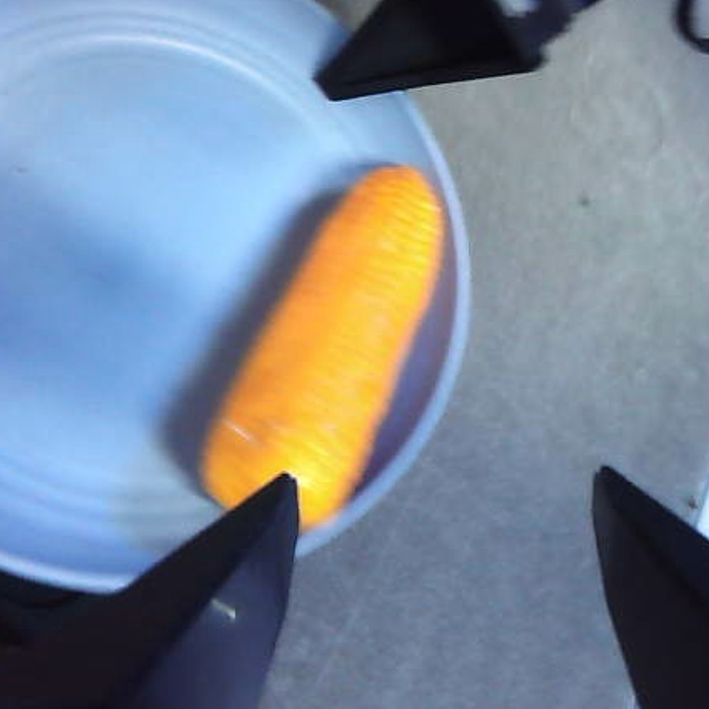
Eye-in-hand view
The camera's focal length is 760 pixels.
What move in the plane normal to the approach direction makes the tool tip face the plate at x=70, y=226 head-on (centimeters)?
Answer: left 13.0 cm, then up 0.7 cm
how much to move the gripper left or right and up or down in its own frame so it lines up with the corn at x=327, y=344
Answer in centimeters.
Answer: left 4.2 cm, then down 3.1 cm
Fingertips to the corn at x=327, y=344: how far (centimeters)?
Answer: 14.3 cm
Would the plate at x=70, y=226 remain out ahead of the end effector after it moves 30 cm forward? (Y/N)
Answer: N
